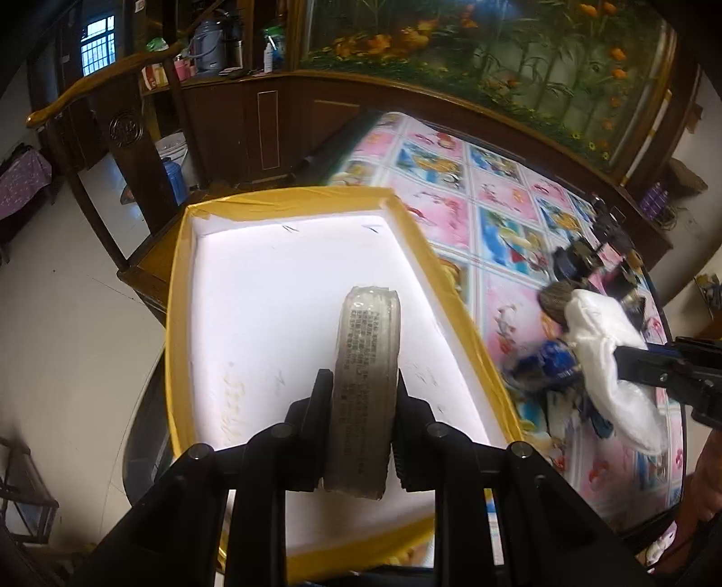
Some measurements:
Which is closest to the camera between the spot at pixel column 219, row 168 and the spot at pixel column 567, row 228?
The spot at pixel column 567, row 228
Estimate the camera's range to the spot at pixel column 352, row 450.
3.3in
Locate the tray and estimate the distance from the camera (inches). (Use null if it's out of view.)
column 181, row 316, 7.5in
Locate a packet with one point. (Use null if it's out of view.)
column 368, row 375
